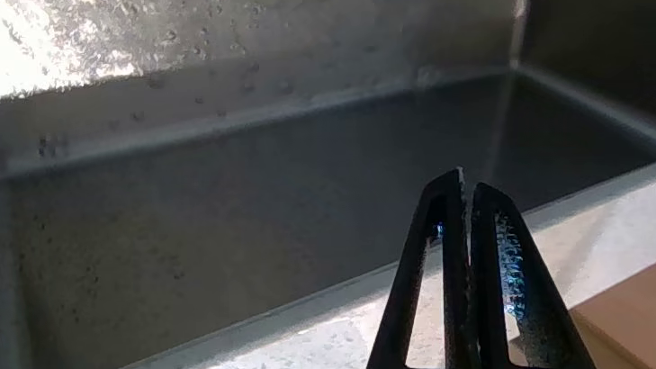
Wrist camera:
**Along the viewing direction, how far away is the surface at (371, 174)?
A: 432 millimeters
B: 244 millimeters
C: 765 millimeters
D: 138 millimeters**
A

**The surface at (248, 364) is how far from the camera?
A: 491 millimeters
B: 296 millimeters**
B

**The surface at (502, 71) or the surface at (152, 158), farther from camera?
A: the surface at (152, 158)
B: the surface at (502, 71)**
B

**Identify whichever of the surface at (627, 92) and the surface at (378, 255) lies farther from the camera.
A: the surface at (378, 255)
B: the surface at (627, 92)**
B

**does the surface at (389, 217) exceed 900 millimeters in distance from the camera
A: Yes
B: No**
B

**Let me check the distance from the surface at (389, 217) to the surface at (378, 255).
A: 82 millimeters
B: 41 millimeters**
B

